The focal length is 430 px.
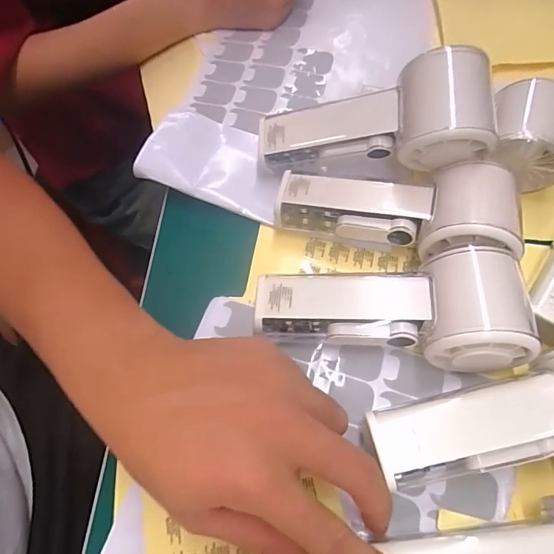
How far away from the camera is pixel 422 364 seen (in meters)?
0.264

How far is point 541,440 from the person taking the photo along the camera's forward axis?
0.705 feet

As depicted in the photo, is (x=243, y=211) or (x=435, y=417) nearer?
(x=435, y=417)

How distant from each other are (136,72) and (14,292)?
11.83 inches

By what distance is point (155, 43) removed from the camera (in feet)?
1.351

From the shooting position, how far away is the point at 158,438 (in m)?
0.183

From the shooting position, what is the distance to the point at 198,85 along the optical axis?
1.244ft

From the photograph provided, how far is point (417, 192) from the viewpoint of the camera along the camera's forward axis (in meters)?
0.291

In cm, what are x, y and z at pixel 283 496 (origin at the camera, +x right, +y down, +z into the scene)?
(0.3, 8.8, 17.4)

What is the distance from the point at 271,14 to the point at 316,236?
8.89 inches

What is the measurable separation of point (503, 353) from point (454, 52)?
0.579ft

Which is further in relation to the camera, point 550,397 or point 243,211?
point 243,211

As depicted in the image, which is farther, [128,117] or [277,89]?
[128,117]

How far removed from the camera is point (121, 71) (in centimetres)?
43.6

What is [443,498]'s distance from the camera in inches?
9.21

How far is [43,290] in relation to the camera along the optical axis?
224 mm

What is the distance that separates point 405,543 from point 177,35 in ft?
1.431

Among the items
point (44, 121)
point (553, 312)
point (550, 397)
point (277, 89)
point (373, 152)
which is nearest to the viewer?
point (550, 397)

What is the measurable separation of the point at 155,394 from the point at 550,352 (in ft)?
0.662

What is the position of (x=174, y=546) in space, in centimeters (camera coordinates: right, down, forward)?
(-5.3, 14.0, 22.4)

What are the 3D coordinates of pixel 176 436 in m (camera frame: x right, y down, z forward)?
(-0.042, 0.067, 0.180)

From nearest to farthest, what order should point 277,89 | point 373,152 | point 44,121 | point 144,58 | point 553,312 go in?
1. point 553,312
2. point 373,152
3. point 277,89
4. point 144,58
5. point 44,121

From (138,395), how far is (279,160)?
7.97 inches
